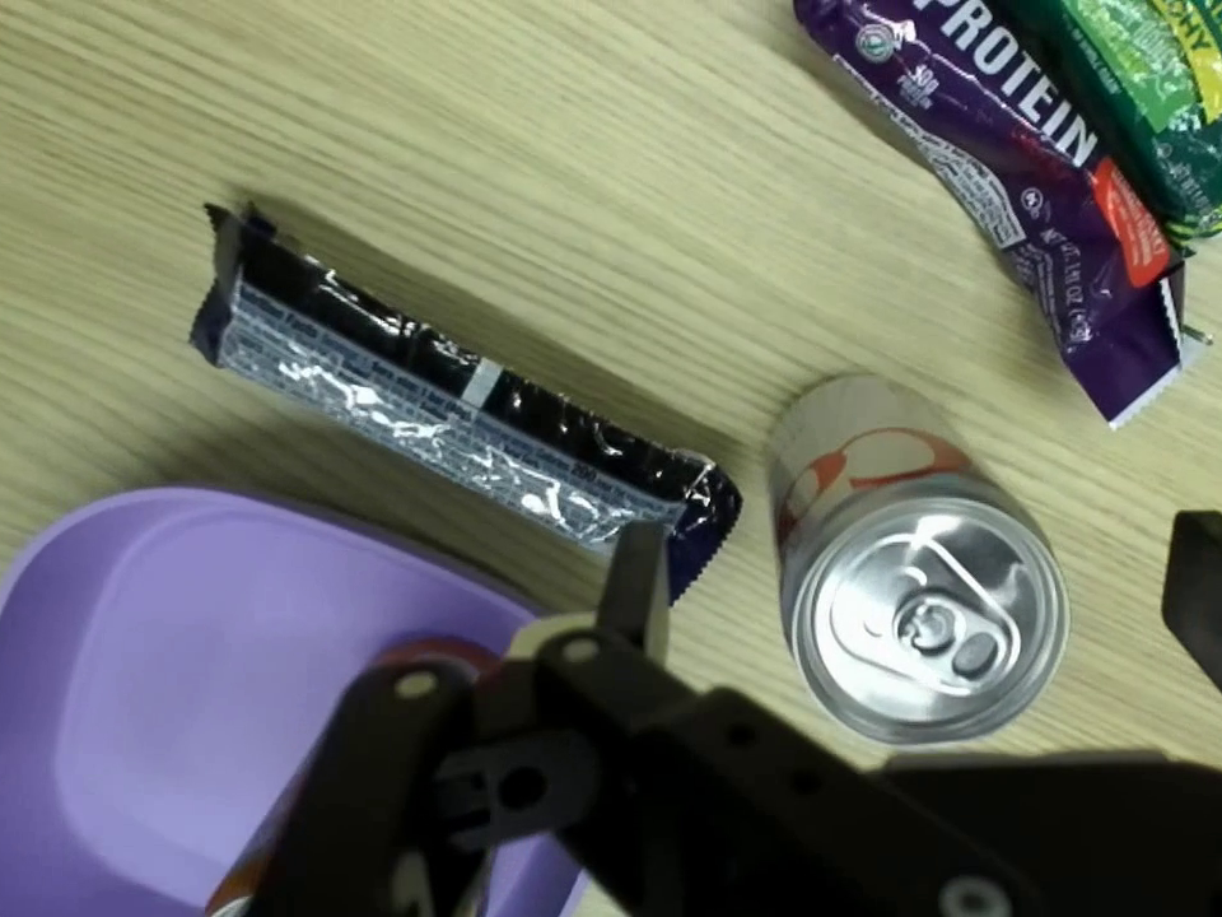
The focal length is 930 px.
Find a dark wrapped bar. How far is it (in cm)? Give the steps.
Location: (456, 427)
Edges: (214, 273), (713, 554)
Span in the image = sqrt((713 - 214)^2 + (554 - 273)^2) = 573 px
Actual span: about 15.6 cm
Depth = focal length * actual span / span in the image = 930 * 15.6 / 573 = 25.3 cm
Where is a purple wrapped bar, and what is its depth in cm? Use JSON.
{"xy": [1015, 178], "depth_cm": 23.9}
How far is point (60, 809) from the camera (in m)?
0.302
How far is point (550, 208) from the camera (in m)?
0.256
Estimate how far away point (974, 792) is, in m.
0.090
